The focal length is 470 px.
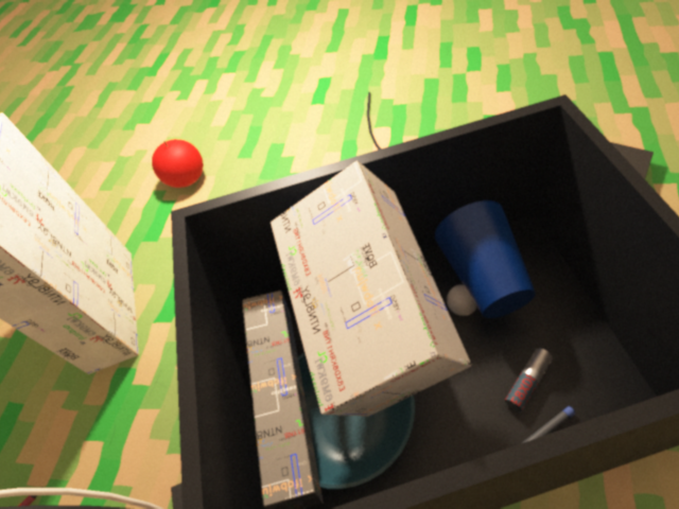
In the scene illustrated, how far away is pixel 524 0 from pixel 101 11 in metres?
0.94

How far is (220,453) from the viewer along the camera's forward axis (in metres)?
0.35

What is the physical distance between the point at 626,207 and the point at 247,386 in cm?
39.0

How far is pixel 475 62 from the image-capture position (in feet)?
2.60

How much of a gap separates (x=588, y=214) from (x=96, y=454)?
0.56m

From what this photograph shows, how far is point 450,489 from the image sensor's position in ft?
0.90

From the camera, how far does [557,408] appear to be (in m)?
0.45

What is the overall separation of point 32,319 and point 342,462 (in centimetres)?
32.5

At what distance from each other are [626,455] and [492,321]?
18.1 centimetres

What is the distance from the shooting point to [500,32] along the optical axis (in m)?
0.83

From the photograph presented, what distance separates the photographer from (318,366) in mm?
336

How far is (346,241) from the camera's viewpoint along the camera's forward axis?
0.36 m

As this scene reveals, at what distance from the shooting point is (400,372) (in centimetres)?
29.9

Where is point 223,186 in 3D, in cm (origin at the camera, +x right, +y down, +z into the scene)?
(-17.2, -10.2, 71.8)

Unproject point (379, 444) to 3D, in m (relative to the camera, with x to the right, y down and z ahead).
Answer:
(0.038, 0.182, 0.451)

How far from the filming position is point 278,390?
0.41 m

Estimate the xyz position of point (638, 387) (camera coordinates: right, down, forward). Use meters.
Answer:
(0.289, 0.129, 0.443)

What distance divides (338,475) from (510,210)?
35.3 cm
